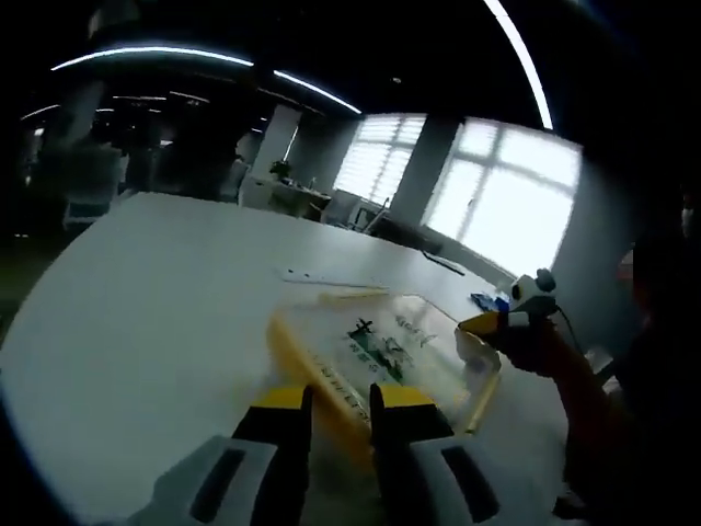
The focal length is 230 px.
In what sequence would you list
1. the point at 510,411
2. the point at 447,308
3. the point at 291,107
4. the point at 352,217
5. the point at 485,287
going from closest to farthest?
the point at 510,411
the point at 447,308
the point at 485,287
the point at 352,217
the point at 291,107

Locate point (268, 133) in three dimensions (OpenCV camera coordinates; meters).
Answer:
(-1.918, -3.532, 4.636)

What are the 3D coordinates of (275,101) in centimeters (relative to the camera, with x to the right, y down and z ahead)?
(-172.2, -422.1, 416.8)

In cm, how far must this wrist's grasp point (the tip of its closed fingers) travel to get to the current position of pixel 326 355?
1.9

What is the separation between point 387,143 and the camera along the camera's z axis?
3.492 metres

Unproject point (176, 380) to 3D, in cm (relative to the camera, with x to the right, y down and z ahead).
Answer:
(-15.5, 9.3, 15.3)

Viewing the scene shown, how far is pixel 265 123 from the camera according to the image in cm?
447.9

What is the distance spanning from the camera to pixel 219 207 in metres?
0.711

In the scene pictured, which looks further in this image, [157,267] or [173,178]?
[173,178]

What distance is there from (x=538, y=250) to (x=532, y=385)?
80.43 inches

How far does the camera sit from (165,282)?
10.27 inches

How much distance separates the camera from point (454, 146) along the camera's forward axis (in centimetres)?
248.7

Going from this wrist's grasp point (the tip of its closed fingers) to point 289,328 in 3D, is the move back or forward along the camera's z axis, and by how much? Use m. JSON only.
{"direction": "forward", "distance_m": 0.032}

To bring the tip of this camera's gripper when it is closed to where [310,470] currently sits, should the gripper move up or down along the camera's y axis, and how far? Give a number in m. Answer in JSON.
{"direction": "down", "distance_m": 0.100}

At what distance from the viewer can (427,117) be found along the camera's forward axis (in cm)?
280.0

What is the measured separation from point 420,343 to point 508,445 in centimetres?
23.9

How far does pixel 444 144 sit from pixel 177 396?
345.3 cm

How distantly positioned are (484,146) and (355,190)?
2.420 meters

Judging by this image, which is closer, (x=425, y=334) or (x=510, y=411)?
(x=425, y=334)

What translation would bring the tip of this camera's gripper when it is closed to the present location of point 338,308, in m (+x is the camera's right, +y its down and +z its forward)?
(-0.005, -0.025, 0.071)

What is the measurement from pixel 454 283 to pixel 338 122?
515.3cm

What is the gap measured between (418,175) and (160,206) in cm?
313.0

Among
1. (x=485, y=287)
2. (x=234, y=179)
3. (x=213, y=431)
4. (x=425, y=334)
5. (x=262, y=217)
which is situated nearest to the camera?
(x=213, y=431)

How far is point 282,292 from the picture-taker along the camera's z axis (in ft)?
1.242

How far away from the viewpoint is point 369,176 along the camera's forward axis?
374.8 cm

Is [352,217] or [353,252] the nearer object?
[353,252]

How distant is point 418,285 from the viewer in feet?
2.445
